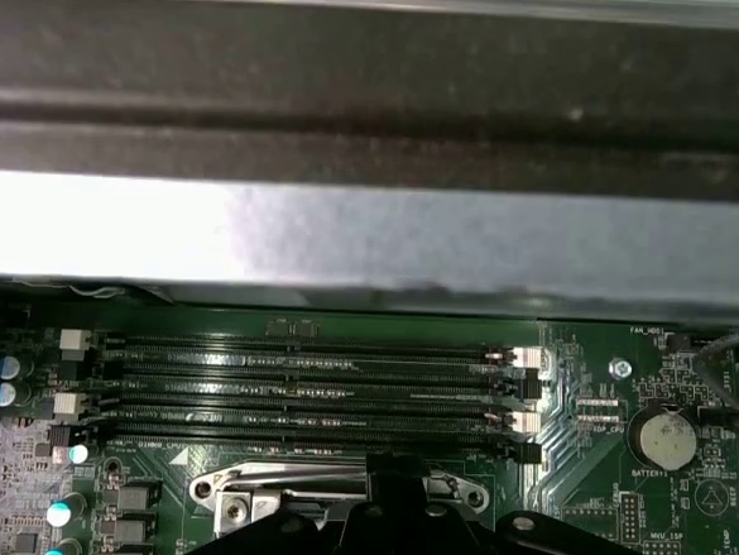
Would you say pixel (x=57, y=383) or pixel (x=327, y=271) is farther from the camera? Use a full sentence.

As for pixel (x=57, y=383) and pixel (x=327, y=271), the farther away is pixel (x=57, y=383).

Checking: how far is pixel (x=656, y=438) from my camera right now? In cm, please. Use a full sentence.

From where the picture was taken, pixel (x=656, y=438) is about 17.2 centimeters away.

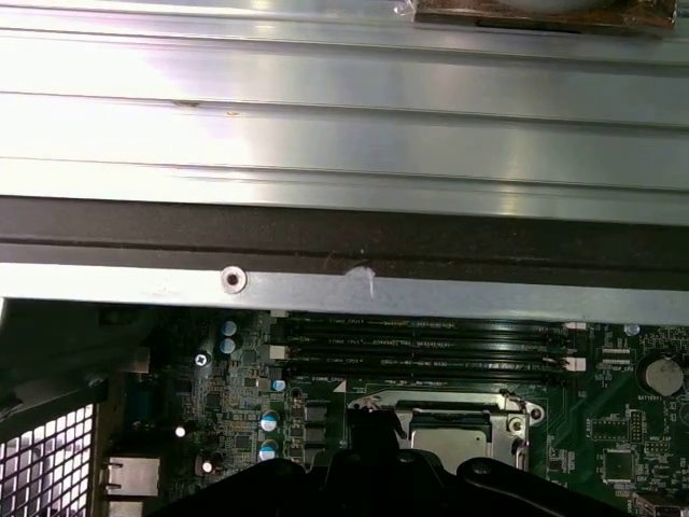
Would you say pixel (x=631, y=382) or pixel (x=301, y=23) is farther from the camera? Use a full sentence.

As for pixel (x=631, y=382) and pixel (x=301, y=23), the farther away is pixel (x=301, y=23).

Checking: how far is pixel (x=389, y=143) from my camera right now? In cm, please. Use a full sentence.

From where the picture was taken, pixel (x=389, y=143) is about 25.9 centimeters away.

